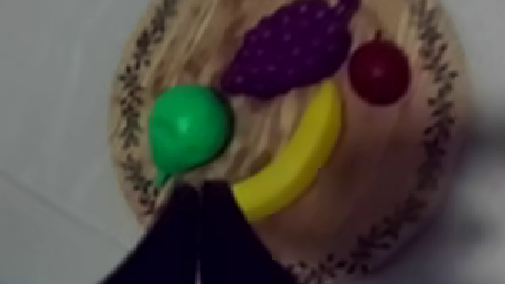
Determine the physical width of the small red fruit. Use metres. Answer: 0.049 metres
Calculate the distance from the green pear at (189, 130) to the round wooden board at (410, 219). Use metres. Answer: 0.181 metres
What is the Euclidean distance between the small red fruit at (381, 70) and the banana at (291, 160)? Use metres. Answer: 0.093 metres
